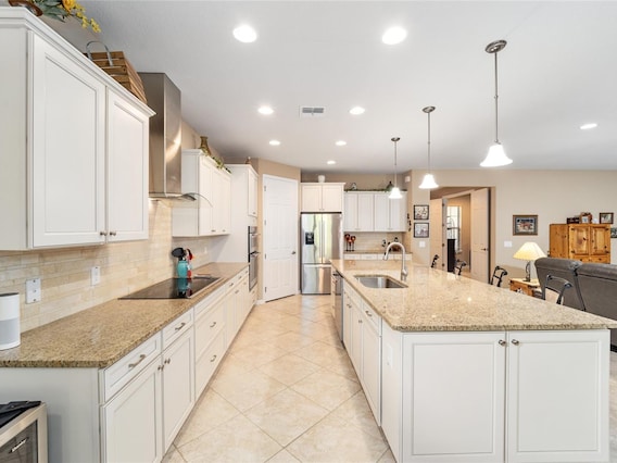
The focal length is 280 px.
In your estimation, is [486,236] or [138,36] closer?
[138,36]

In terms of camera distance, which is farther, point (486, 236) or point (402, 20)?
point (486, 236)

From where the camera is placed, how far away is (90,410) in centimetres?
114

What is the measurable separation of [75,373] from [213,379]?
165cm

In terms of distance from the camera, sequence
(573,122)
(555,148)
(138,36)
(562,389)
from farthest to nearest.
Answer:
1. (555,148)
2. (573,122)
3. (138,36)
4. (562,389)

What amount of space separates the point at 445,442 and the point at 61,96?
2.60m

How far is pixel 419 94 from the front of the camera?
273cm

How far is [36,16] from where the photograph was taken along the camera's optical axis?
47.8 inches

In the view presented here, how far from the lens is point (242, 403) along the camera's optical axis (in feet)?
7.41

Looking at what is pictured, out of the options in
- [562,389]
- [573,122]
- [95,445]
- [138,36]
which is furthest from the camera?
[573,122]

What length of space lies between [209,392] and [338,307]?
5.68ft

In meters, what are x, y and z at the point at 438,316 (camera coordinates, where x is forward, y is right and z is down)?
(1.64, 0.75, 0.49)

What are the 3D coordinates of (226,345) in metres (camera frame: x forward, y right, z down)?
(2.95, -0.87, 1.19)

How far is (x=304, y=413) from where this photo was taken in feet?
7.05

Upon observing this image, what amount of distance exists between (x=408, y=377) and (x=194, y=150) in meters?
2.71

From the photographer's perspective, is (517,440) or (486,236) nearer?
(517,440)

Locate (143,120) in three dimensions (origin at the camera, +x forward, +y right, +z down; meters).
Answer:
(1.98, -1.17, -0.79)

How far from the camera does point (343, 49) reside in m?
2.03

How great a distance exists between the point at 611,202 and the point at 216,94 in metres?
8.49

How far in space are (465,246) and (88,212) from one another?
10657mm

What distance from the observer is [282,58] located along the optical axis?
2133 mm

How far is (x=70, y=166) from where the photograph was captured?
52.0 inches

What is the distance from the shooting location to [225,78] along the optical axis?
96.0 inches
